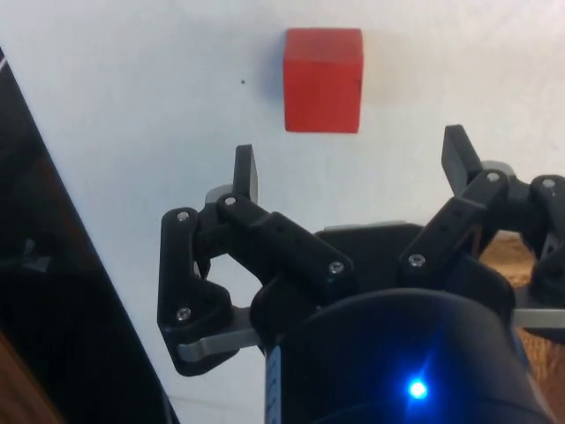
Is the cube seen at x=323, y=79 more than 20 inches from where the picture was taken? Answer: No.
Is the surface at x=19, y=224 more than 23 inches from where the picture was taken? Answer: Yes.
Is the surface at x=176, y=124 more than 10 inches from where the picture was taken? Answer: Yes.
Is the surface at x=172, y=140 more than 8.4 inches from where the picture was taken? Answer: Yes.
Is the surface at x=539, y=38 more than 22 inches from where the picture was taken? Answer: No.
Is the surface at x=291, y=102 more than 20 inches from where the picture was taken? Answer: No.
